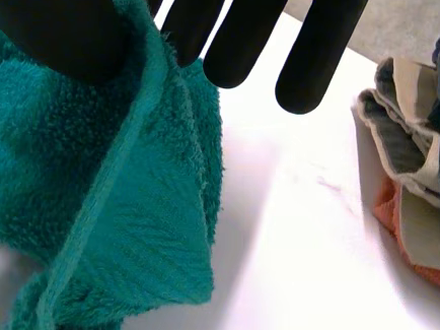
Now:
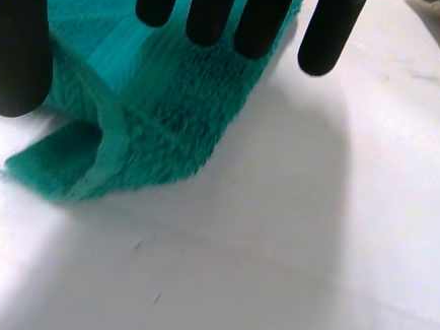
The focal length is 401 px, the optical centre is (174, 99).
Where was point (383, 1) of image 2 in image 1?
[330, 104]
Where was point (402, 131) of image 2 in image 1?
[284, 231]
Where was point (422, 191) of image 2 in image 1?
[273, 287]
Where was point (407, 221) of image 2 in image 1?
[247, 310]
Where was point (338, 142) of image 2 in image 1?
[223, 228]
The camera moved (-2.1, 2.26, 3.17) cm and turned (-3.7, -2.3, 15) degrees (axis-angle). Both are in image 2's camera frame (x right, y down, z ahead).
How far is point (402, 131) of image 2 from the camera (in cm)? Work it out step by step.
Match in image 1: (284, 231)
Lens distortion: small
With the camera's turn undone = (284, 231) rotated by (3.7, 2.3, -15) degrees = (327, 170)
Disparity in x = 327 - 402 = -75 px
Pixels from centre = 327 - 174 = 153 px
Depth = (focal length * move right - pixels from centre * move ahead) / disparity = (401 * (-2.1) - 153 * 3.17) / (-75) = (-842.1 - 485.01) / (-75) = -1327.11 / (-75) = 17.7 cm
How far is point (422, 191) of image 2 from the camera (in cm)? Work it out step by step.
Match in image 1: (273, 287)
Lens distortion: small
With the camera's turn undone = (273, 287) rotated by (3.7, 2.3, -15) degrees = (329, 225)
Disparity in x = 329 - 422 = -93 px
Pixels from centre = 329 - 174 = 155 px
Depth = (focal length * move right - pixels from centre * move ahead) / disparity = (401 * (-2.1) - 155 * 3.17) / (-93) = (-842.1 - 491.35) / (-93) = -1333.45 / (-93) = 14.3 cm
